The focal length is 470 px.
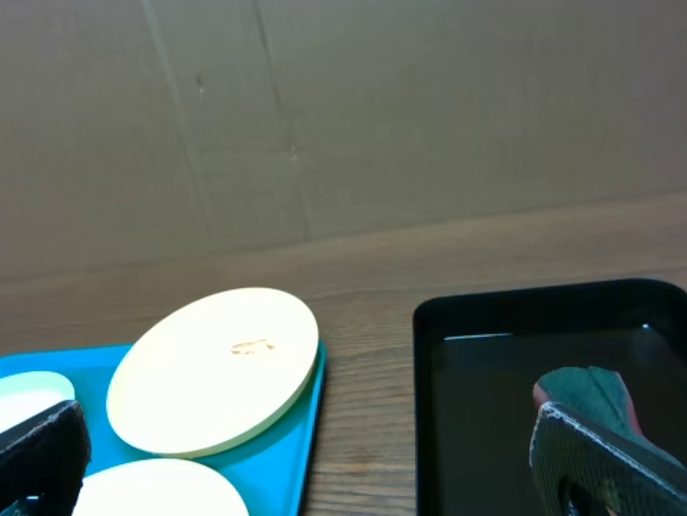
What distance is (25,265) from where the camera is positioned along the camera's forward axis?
29.75 inches

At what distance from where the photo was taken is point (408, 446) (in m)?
0.313

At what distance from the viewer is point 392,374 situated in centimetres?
37.7

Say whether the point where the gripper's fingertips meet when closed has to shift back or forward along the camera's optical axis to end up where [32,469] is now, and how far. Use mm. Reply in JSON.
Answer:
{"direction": "back", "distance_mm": 19}

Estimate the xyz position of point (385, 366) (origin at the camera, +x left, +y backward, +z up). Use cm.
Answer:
(-3.4, -38.8, -8.9)

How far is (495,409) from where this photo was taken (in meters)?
0.322

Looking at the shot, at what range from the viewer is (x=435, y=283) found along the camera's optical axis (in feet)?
1.604

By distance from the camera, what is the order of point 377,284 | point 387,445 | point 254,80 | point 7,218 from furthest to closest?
point 7,218
point 254,80
point 377,284
point 387,445

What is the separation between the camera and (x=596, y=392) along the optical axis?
28.5 cm

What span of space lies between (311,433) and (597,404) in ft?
0.584

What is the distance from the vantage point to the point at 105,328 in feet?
1.775

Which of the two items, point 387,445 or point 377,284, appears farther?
point 377,284

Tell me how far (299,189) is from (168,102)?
0.692 ft

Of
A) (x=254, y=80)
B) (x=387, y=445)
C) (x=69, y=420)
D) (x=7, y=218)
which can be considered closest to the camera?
(x=69, y=420)

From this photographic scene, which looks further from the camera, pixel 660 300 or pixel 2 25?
pixel 2 25

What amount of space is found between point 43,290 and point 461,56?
68.4 centimetres

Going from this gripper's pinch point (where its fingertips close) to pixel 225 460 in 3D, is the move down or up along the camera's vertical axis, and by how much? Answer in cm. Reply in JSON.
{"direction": "down", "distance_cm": 10.9}

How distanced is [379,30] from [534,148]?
0.754ft

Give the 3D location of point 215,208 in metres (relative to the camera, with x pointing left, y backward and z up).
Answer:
(0.186, -0.662, 0.072)

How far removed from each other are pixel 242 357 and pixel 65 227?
1.595ft

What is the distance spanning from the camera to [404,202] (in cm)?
62.2

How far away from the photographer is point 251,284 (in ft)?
1.861

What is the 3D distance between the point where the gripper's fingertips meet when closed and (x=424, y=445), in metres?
0.232

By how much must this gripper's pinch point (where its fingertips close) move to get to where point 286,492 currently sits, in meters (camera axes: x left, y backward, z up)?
(0.029, -0.198, -0.114)

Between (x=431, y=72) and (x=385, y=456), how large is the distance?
1.408 feet

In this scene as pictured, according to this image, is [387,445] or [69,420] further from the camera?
[387,445]

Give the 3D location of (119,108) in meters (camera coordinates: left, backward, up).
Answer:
(0.308, -0.613, 0.206)
